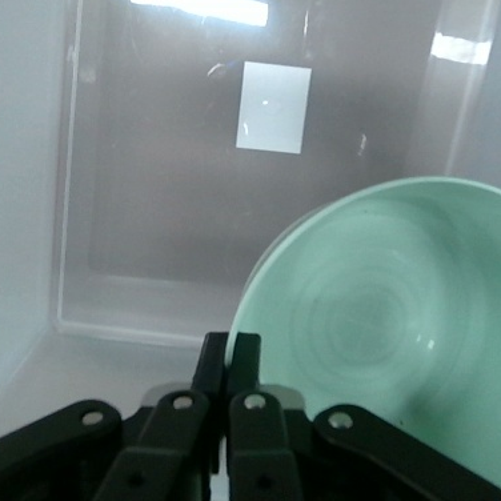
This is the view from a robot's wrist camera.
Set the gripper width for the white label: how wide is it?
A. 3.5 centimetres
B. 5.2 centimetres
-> A
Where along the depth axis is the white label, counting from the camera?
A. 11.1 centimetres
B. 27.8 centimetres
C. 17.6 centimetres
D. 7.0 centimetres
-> B
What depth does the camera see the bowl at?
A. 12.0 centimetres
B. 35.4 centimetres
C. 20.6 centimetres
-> C
